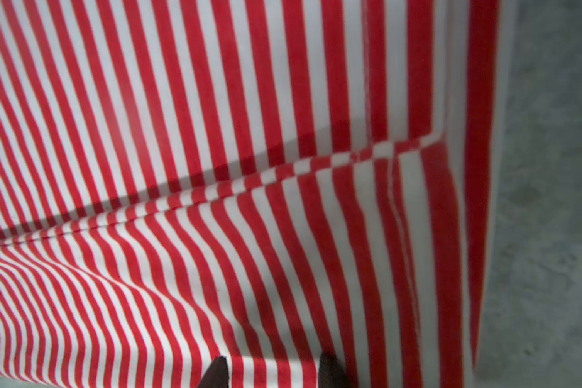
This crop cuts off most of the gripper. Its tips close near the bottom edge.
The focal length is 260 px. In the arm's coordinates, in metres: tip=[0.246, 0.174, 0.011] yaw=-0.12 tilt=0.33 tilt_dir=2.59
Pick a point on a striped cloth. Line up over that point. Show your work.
Striped cloth: at (188, 178)
Where the gripper would land: (272, 359)
Offset right in the image ≈ -0.029 m
Offset up in the image ≈ 0.063 m
Image right, in the arm's axes = (cos(yaw), sin(yaw)) = (cos(-0.12), sin(-0.12)) = (0.993, -0.120)
Image up, in the arm's axes = (-sin(yaw), cos(yaw)) = (0.120, 0.993)
Move = offset right × image right + offset up × image up = -0.029 × (0.993, -0.120) + 0.063 × (0.120, 0.993) = (-0.021, 0.066) m
Goal = tip + move = (0.246, 0.174) + (-0.021, 0.066) = (0.225, 0.240) m
Distance to move = √((-0.021)² + 0.066²) = 0.069 m
Already lined up (within 0.02 m)? 0.069 ≥ 0.02, so no
